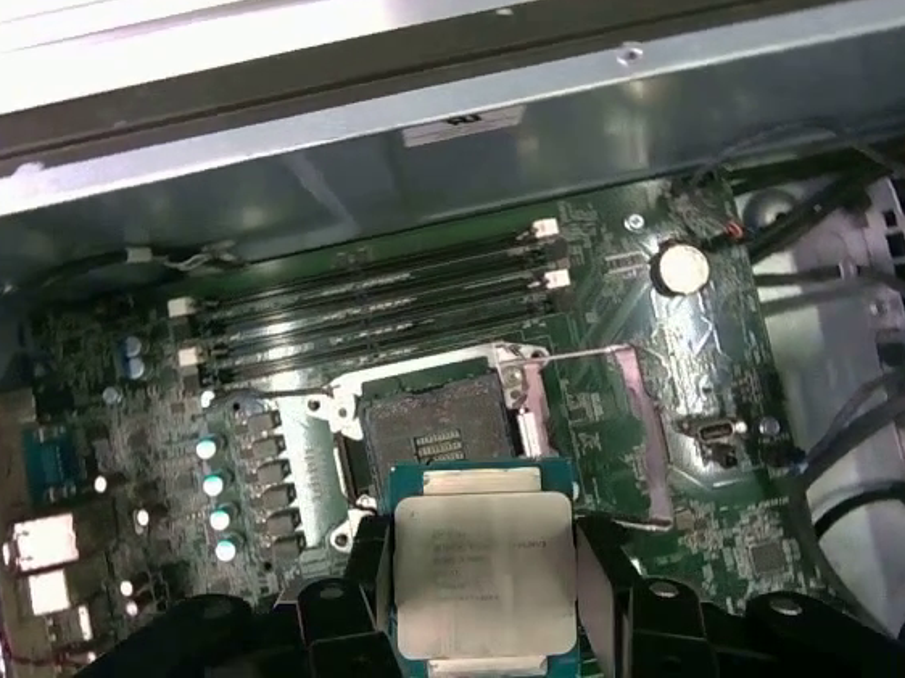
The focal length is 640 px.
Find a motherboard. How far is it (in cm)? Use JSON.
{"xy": [218, 421], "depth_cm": 26.3}
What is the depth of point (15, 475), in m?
0.243
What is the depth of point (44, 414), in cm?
24.4
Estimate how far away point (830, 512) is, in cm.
26.5
